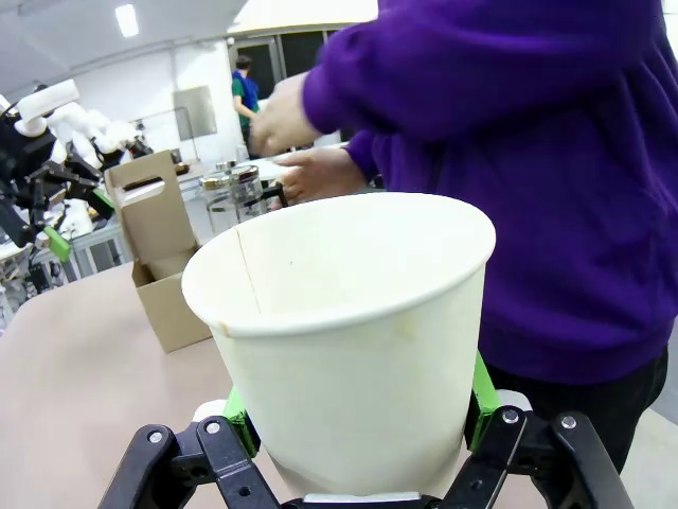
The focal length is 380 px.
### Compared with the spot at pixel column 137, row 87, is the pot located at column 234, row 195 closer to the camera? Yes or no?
Yes.

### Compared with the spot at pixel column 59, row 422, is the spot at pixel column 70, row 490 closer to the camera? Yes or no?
Yes.

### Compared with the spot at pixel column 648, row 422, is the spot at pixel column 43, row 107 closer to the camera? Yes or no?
Yes.

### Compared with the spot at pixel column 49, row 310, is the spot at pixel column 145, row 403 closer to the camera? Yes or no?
Yes.

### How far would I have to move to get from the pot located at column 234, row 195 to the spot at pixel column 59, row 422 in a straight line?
33.7 cm.

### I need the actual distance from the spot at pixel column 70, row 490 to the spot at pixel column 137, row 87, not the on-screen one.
621.3 cm.

